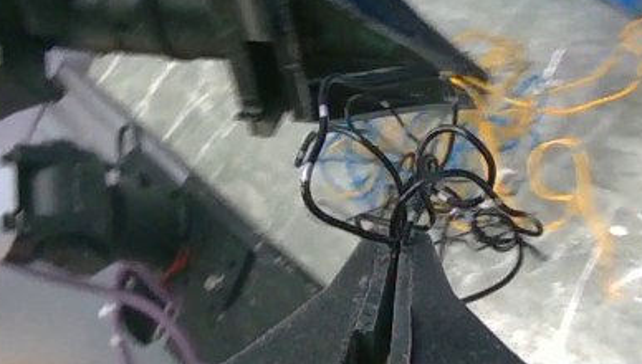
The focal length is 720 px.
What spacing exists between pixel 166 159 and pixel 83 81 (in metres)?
0.187

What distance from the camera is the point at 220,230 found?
595mm

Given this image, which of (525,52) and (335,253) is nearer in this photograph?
(525,52)

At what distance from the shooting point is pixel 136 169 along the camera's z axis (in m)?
0.681

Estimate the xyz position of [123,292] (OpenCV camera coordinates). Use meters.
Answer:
(-0.161, 0.091, 0.630)

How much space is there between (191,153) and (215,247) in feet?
0.328

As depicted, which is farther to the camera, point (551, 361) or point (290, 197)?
point (290, 197)

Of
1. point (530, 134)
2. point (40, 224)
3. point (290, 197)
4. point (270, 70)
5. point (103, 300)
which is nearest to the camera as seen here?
point (270, 70)

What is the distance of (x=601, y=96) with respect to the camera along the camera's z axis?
0.394 metres

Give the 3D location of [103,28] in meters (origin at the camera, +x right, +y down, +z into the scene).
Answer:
(-0.092, -0.066, 0.322)

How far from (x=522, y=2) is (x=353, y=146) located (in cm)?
15.7

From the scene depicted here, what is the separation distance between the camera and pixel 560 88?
1.356 feet

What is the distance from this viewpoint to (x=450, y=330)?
0.292 feet

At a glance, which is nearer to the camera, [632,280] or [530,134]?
[632,280]

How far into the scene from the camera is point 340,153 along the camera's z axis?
527mm

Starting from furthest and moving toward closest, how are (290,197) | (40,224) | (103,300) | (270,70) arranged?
(103,300)
(290,197)
(40,224)
(270,70)

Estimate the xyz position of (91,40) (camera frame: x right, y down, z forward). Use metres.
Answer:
(-0.100, -0.063, 0.331)

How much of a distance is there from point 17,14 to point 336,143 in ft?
0.828

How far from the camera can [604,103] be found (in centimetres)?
39.3

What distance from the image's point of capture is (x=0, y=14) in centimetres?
32.4

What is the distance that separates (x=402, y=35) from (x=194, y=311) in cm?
36.9

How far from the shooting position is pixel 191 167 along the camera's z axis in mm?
647
